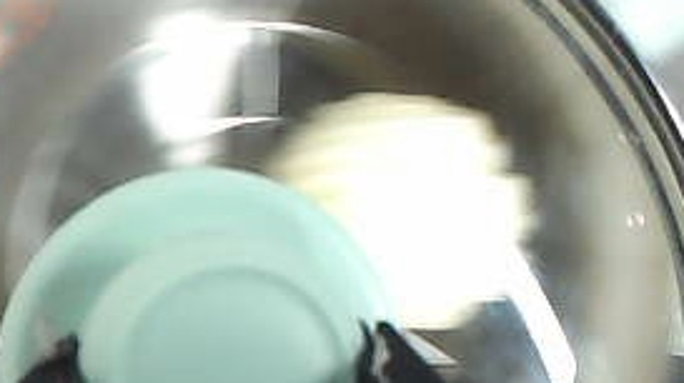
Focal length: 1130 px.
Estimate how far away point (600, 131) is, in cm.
16.6
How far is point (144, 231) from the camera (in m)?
0.119
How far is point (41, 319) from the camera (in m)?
0.121
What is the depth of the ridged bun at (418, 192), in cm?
16.8
